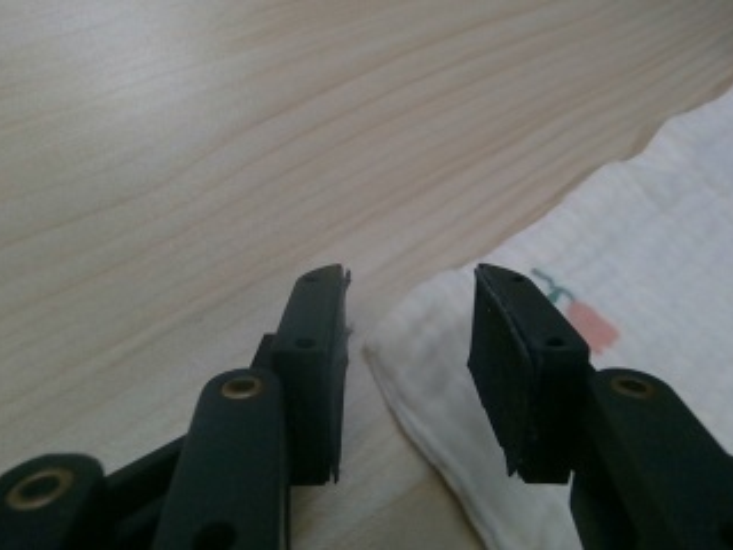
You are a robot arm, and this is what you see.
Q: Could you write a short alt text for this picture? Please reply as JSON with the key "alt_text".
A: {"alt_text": "Black gripper jaws over the corner of a white cloth with a small red print, on a pale wood-grain surface"}
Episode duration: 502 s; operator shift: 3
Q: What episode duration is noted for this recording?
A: The noted episode duration is 502 s.
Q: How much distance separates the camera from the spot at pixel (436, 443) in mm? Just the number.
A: 111
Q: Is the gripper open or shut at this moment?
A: The gripper is open, with a gap between its jaws.
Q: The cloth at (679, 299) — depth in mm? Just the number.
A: 152
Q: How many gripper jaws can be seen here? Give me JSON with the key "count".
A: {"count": 2}
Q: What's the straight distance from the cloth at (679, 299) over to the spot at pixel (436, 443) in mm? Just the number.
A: 95
